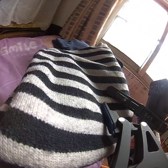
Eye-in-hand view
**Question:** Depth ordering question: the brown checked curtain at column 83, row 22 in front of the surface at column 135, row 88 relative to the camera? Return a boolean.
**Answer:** True

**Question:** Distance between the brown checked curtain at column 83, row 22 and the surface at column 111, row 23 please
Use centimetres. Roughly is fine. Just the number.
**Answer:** 34

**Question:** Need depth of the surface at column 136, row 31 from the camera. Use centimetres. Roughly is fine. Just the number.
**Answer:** 52

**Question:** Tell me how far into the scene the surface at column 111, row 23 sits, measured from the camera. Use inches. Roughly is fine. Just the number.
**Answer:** 23

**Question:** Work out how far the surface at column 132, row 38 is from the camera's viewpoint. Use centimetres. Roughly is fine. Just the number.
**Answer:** 56

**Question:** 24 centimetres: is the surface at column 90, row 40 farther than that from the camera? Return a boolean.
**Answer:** True

